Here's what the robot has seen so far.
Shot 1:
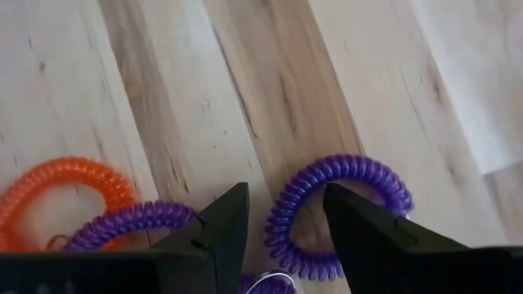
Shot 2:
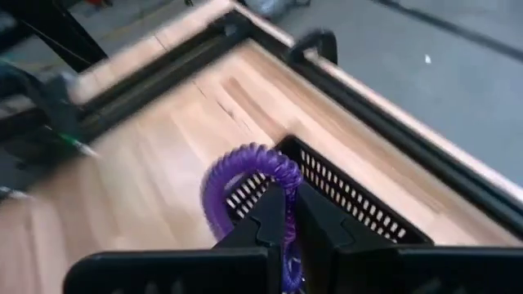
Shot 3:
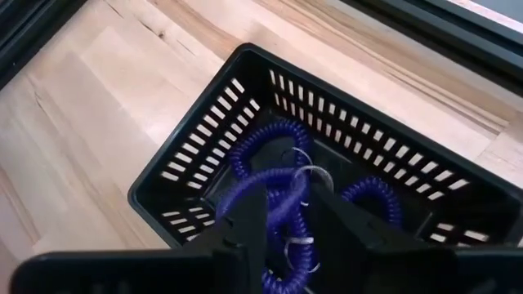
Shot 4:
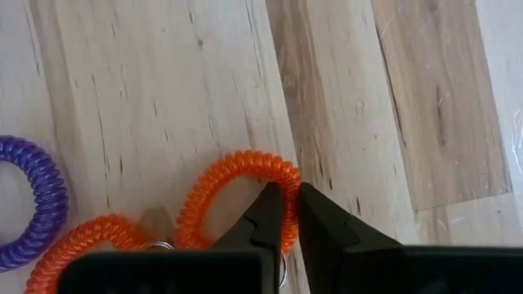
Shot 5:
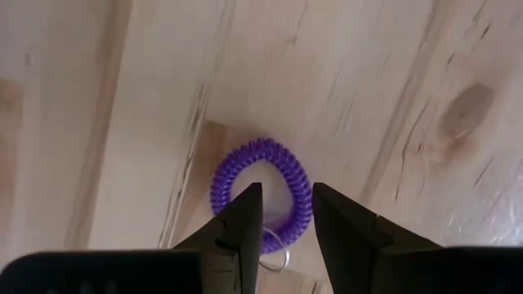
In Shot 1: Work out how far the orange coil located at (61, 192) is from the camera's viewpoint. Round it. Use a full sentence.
The orange coil located at (61, 192) is at a depth of 10 cm.
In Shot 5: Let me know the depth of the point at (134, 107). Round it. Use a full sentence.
The camera depth at the point at (134, 107) is 12 cm.
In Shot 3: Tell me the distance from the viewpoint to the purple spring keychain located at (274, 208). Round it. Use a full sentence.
The purple spring keychain located at (274, 208) has a depth from the camera of 14 cm.
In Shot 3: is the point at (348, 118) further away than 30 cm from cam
no
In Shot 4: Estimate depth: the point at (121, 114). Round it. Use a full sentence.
The point at (121, 114) has a depth from the camera of 10 cm.
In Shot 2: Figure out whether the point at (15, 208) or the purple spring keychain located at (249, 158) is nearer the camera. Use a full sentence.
Of the purple spring keychain located at (249, 158) and the point at (15, 208), the camera is closer to the purple spring keychain located at (249, 158).
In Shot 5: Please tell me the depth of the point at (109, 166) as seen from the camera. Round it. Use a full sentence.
The distance between the lens and the point at (109, 166) is 13 cm.
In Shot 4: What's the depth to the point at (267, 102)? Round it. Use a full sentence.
Looking through the camera, the point at (267, 102) is about 10 cm away.
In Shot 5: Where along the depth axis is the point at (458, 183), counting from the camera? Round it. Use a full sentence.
The range from the camera to the point at (458, 183) is 12 cm.
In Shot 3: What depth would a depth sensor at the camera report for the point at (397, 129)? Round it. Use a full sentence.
The point at (397, 129) lies at roughly 12 cm from the camera.
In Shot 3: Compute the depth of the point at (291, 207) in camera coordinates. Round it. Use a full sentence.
Along the camera's viewing axis, the point at (291, 207) is 14 cm out.
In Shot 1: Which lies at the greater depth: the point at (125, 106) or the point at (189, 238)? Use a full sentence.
Seen from the camera, of the point at (125, 106) and the point at (189, 238) the further one is the point at (125, 106).
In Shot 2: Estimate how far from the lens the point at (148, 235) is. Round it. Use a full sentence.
Judging by eye, the point at (148, 235) is 30 cm from the camera.
